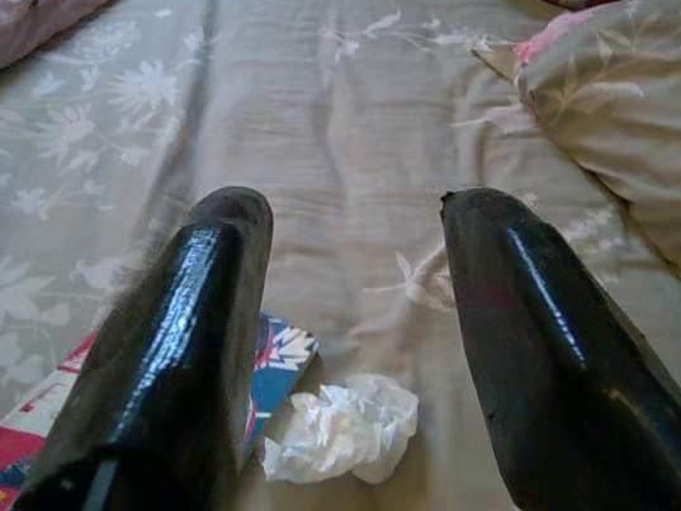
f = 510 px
The white tissue is how far from the camera?
=> 11.9 inches.
How much jaw opening does the white tissue require?
=> 2.0 inches.
what length is the white tissue
=> 3.3 inches.
